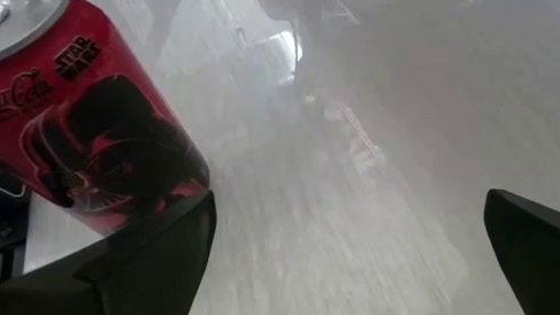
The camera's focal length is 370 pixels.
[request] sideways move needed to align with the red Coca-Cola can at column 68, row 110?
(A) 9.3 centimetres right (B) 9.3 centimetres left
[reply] B
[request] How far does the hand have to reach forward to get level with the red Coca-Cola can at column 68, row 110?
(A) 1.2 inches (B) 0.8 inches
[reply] B
